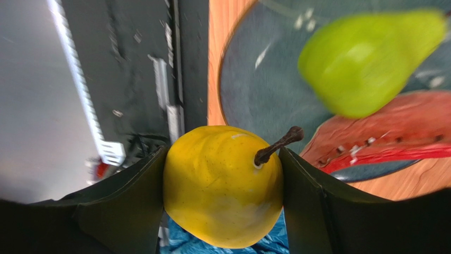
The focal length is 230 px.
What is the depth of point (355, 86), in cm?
14.4
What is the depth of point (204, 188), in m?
0.106
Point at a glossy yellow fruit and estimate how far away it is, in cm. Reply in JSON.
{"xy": [223, 192], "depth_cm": 10.4}
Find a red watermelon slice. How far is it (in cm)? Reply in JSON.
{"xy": [404, 132], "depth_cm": 17.2}
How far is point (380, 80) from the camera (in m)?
0.141
